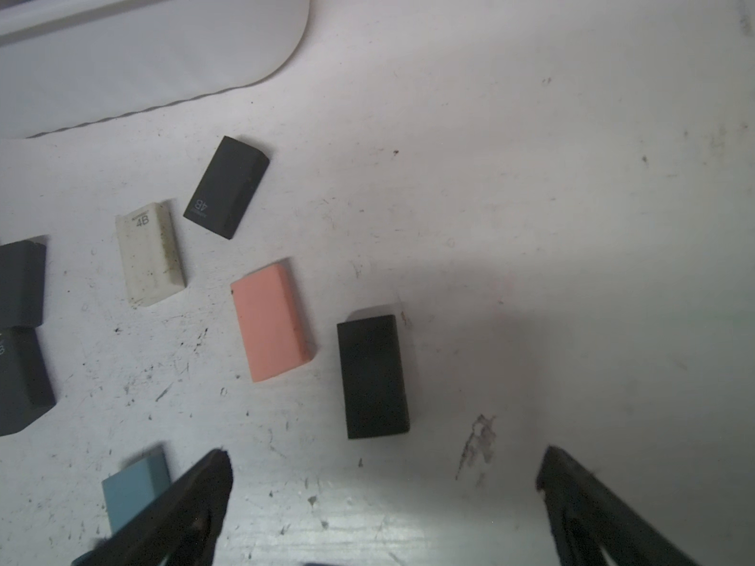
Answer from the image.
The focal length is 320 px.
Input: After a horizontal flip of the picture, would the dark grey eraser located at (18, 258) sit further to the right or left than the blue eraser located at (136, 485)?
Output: right
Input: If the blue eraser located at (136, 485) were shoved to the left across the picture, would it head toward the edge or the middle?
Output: the edge
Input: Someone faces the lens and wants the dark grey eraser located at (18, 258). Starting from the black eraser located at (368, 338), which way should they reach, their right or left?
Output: right
